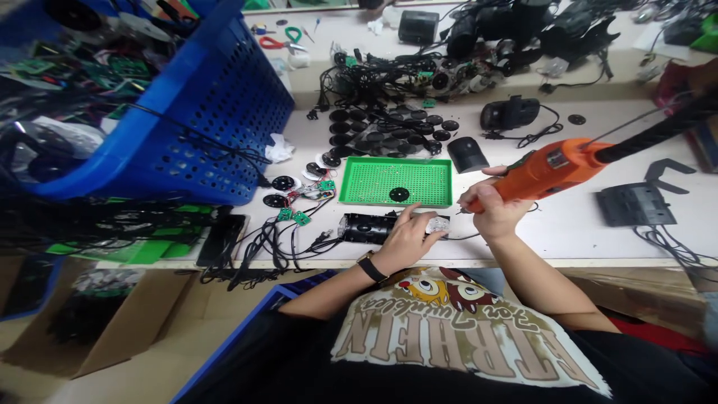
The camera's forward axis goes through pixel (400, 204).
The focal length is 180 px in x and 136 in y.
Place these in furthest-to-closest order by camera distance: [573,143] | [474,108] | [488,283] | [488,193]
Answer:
[474,108]
[488,283]
[488,193]
[573,143]

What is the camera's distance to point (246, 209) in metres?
0.429

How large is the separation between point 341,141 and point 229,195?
297mm

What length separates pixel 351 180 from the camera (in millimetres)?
433

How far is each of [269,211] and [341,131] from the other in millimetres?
326

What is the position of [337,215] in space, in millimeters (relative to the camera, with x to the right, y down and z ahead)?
(-145, 35, 415)

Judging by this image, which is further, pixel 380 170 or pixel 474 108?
pixel 474 108

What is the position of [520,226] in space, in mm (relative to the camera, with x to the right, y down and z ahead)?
(267, 67, 404)

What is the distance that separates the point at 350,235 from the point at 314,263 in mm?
112

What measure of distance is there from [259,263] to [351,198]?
0.864 ft

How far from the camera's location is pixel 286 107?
1.605ft

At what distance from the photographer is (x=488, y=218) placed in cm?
20.9

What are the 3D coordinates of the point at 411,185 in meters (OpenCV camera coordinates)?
(0.025, -0.057, 0.420)

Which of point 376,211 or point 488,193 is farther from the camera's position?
point 376,211

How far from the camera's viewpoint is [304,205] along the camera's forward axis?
43.1cm

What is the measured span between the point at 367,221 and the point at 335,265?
0.446 feet

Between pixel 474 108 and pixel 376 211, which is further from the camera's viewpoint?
pixel 474 108

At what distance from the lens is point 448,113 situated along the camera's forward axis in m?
0.503

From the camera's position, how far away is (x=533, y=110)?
0.421m

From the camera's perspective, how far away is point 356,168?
0.444m

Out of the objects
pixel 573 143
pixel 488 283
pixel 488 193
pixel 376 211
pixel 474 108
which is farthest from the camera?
pixel 474 108

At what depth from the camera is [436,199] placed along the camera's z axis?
0.410m

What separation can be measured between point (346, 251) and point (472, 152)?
1.347ft
